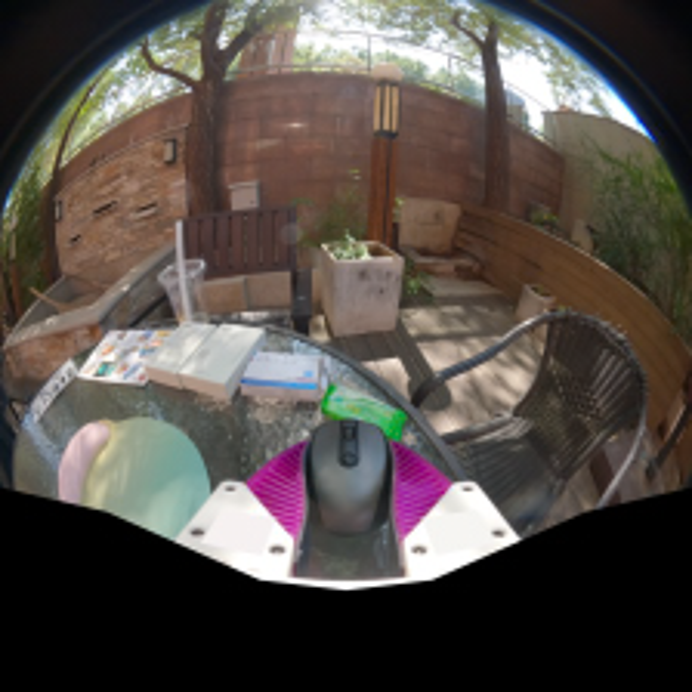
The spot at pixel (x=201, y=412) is 0 millimeters above the table.
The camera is 236 millimeters above the table.
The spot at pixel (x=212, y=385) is 18 millimeters above the table.
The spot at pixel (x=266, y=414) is 0 millimeters above the table.
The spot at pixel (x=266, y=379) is 18 millimeters above the table.
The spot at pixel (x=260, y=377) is 17 millimeters above the table.
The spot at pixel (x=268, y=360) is 16 millimeters above the table.
